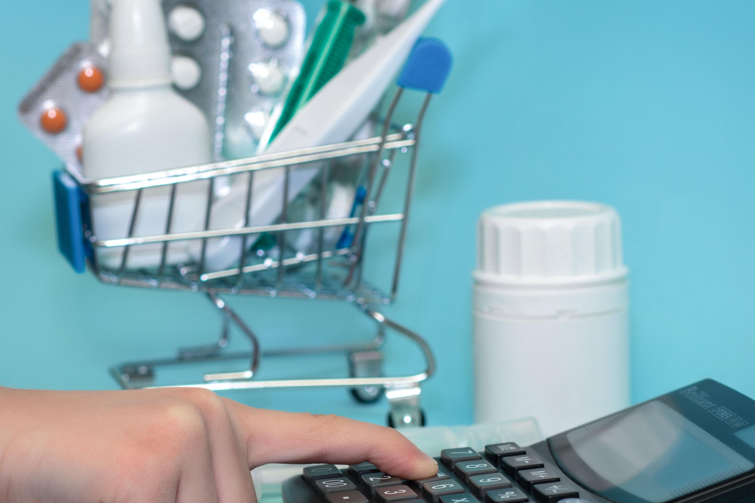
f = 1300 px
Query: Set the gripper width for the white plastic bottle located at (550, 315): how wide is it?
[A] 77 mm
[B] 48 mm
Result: [B]
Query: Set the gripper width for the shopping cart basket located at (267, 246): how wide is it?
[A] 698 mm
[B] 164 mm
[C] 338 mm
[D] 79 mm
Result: [D]
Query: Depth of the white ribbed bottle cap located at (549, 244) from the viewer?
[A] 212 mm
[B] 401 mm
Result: [B]
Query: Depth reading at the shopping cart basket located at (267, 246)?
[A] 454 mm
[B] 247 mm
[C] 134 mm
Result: [A]
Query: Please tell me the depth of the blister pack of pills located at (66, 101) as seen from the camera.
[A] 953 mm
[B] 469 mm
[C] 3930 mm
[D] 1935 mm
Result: [B]
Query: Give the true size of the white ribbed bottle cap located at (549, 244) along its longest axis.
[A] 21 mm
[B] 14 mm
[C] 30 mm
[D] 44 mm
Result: [D]
